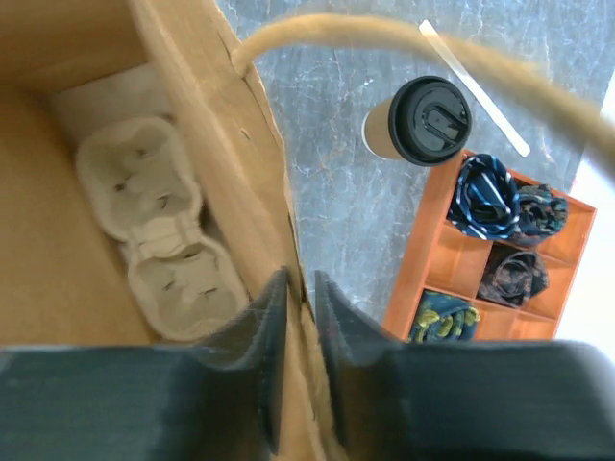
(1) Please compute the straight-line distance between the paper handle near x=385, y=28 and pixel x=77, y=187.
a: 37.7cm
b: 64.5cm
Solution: a: 37.7cm
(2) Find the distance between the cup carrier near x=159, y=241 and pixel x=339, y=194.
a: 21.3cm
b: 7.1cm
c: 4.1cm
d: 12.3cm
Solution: a: 21.3cm
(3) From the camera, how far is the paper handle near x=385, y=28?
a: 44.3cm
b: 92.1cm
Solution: a: 44.3cm
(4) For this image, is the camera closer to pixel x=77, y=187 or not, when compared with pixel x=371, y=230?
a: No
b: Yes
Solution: b: Yes
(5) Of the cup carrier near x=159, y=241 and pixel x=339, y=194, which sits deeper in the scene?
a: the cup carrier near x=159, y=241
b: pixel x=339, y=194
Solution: b: pixel x=339, y=194
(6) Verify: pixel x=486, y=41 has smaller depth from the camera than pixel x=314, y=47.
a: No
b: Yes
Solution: a: No
